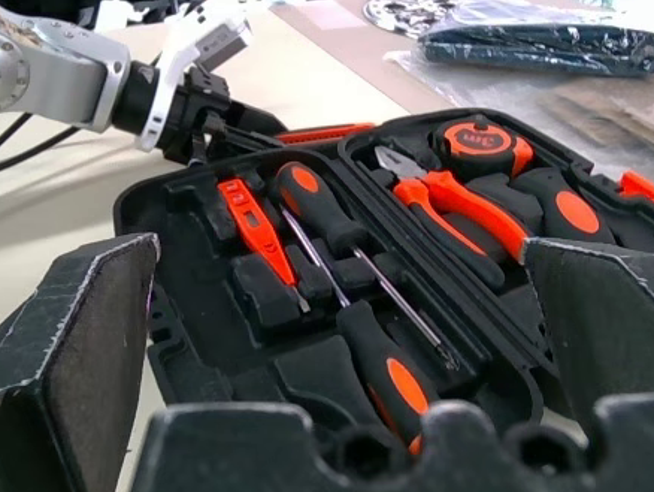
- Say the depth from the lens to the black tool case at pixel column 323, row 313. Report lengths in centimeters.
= 30
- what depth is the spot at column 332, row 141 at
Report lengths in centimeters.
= 41
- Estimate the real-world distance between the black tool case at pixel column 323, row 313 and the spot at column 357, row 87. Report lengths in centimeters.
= 35
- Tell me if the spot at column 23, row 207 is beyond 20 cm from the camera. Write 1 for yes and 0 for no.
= 1
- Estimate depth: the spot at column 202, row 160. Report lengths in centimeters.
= 39
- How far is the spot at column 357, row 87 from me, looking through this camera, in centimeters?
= 59
